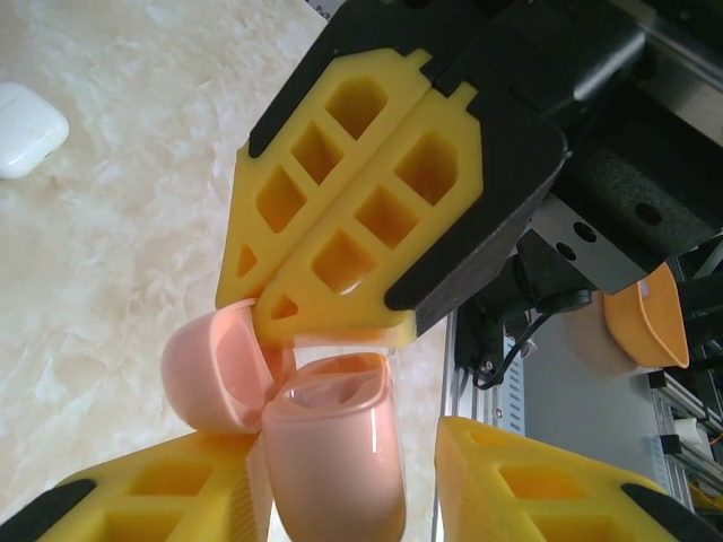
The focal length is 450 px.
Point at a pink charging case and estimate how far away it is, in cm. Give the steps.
Pixel: (330, 426)
Edges: (266, 461), (398, 445)
Size in the image = sqrt((398 - 266)^2 + (461 - 445)^2) = 133 px
Physical size: about 2.0 cm
Distance from the camera = focal length * physical size / size in the image = 450 * 2.0 / 133 = 6.8 cm
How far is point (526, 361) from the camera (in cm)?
54.7
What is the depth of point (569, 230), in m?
0.114
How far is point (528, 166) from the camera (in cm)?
7.0
